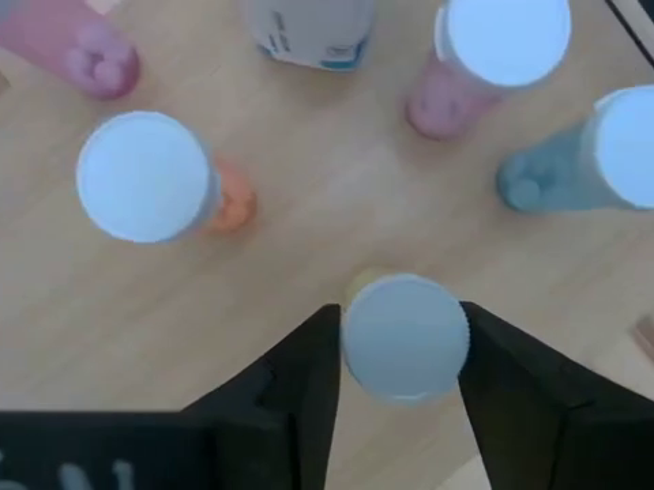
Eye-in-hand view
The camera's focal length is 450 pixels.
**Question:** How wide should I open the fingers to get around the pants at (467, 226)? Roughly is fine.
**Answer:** not in the image

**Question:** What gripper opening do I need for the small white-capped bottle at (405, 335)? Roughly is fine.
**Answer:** 3 centimeters

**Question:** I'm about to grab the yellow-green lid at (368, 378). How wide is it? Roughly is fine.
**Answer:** yellow-green lid not found

